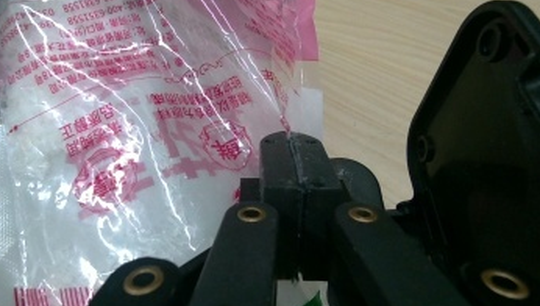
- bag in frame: Yes.
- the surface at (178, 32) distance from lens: 13.5 centimeters.
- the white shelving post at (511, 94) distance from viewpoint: Not in frame.
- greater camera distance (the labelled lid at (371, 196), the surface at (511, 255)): No labelled lid in view.
